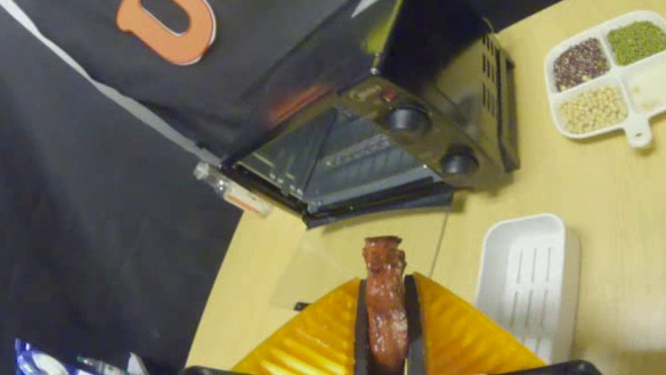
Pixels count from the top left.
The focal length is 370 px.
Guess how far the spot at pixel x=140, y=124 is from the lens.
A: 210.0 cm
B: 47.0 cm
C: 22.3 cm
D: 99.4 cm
D: 99.4 cm
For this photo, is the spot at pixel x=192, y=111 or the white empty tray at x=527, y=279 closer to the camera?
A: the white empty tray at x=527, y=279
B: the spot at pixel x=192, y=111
A: the white empty tray at x=527, y=279
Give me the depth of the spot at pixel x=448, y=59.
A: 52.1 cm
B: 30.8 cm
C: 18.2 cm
B: 30.8 cm
